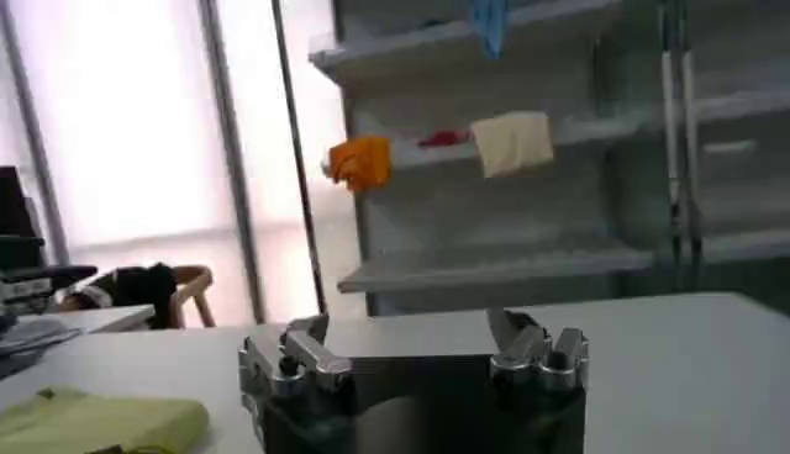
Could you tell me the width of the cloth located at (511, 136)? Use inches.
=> 7.6 in
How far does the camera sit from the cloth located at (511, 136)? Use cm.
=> 111.8 cm
